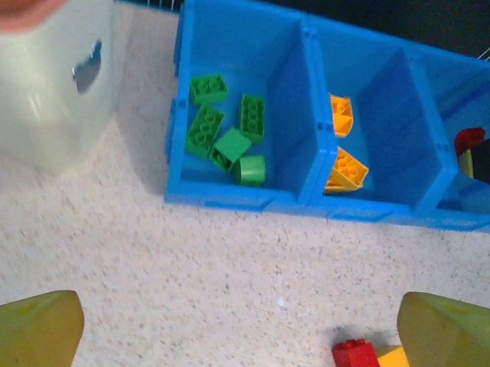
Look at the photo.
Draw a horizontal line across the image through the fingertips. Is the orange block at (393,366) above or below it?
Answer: below
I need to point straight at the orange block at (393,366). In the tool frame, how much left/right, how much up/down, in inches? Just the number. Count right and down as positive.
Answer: (6.3, 9.8)
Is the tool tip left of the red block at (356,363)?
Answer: yes
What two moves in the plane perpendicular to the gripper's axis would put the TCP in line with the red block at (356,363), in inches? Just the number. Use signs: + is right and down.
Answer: (4.7, 9.4)
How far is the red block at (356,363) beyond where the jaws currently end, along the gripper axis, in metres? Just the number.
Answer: 0.151
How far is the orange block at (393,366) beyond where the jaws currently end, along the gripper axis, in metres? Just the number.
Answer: 0.157
